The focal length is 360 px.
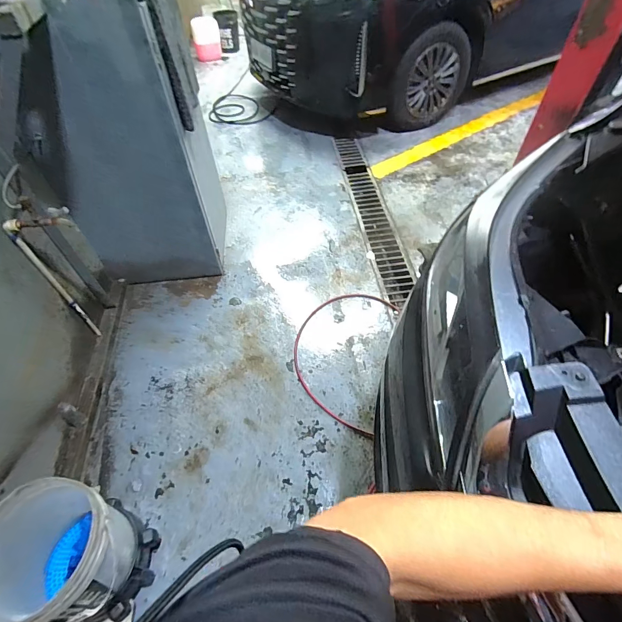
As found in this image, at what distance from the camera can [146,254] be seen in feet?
6.189

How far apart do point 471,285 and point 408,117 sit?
2493mm

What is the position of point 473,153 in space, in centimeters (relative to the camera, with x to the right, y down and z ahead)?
(111.3, -108.5, 245.8)

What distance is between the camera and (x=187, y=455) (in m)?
1.397

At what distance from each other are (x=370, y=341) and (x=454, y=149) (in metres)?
1.681

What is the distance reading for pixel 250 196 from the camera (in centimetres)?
232.5

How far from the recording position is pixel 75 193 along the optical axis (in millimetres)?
1565

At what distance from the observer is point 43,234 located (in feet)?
4.455

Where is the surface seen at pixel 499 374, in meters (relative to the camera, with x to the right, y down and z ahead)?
(0.222, 0.074, 0.430)

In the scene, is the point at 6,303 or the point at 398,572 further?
the point at 6,303

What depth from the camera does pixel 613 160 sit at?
58.0 centimetres

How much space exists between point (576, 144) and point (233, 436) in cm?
136.9

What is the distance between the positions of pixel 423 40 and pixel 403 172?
0.799m

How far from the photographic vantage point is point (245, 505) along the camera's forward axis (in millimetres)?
1296

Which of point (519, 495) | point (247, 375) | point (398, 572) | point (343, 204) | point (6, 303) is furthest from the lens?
point (343, 204)

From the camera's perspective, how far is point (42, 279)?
1.368m

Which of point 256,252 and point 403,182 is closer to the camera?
point 256,252

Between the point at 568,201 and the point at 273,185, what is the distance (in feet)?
6.692

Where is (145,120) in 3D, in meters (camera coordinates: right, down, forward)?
(-0.653, -0.748, 1.379)

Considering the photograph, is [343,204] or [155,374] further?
[343,204]

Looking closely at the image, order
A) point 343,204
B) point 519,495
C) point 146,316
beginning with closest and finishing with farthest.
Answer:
point 519,495
point 146,316
point 343,204

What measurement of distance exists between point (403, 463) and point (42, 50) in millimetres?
1545

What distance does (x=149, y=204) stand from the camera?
169.8 cm
